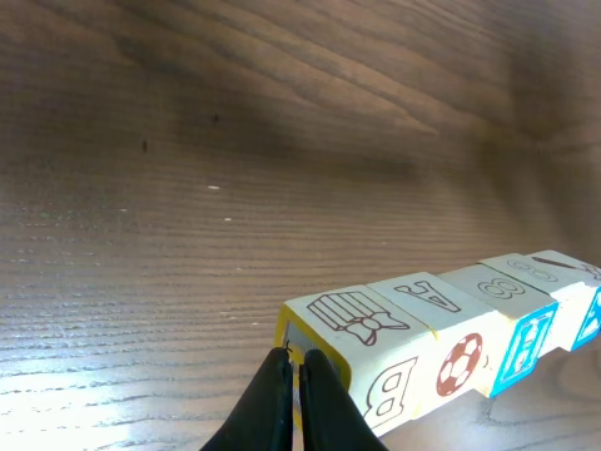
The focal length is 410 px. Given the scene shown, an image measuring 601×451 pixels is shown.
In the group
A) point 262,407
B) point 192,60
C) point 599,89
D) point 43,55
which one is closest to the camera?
point 262,407

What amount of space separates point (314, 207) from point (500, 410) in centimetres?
24.8

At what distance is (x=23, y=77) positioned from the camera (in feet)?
0.547

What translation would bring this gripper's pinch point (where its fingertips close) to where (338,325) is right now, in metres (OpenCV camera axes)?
(0.011, -0.009, 0.007)

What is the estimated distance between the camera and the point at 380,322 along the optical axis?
10.4 cm

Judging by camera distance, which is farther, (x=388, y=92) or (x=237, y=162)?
(x=388, y=92)

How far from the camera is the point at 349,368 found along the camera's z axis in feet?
0.290

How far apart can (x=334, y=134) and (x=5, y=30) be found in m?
0.166

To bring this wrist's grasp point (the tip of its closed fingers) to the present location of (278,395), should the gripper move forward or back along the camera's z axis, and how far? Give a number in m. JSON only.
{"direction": "back", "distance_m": 0.025}

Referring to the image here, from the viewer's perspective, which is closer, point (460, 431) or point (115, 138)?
point (115, 138)

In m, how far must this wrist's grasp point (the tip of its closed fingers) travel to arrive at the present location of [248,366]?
0.136

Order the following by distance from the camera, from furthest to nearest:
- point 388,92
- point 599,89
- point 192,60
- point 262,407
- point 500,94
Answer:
1. point 599,89
2. point 500,94
3. point 388,92
4. point 192,60
5. point 262,407

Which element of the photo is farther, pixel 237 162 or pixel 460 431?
pixel 460 431

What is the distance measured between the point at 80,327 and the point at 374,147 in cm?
19.4

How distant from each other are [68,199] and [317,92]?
0.476 feet

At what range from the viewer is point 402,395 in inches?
3.97

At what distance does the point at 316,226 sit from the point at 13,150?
0.498 feet

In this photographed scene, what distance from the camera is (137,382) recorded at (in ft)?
0.630

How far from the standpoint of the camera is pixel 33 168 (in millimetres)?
169

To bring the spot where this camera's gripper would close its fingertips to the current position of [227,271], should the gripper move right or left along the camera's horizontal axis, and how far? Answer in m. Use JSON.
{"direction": "left", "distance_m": 0.037}

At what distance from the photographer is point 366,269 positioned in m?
0.261

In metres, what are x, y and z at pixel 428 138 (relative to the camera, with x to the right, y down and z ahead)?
(0.091, -0.061, 0.287)

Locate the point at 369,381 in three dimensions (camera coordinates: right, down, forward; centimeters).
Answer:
(1.6, 3.6, 9.2)

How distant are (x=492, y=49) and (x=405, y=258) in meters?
0.186

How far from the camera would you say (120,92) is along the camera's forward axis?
0.610ft

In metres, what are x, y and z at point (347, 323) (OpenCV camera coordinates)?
(0.012, 0.025, 0.103)

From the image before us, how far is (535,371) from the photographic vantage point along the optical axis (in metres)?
0.361
